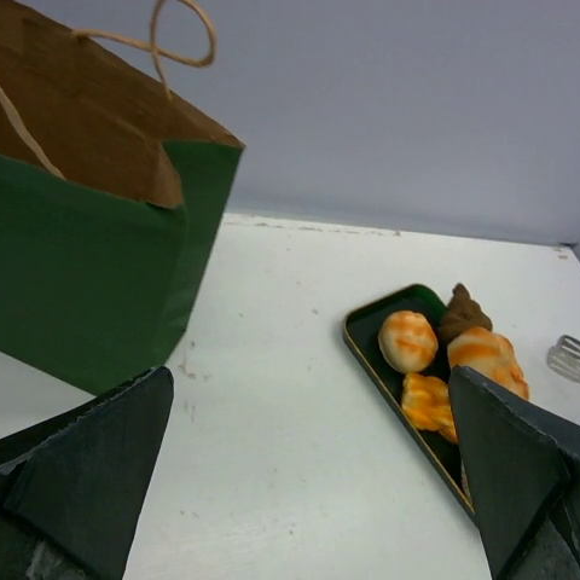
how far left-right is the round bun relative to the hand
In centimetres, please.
9.1 centimeters right, approximately.
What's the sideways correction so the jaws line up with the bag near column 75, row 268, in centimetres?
17.6 centimeters left or so.
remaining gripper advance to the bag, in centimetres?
15.0 centimeters more.
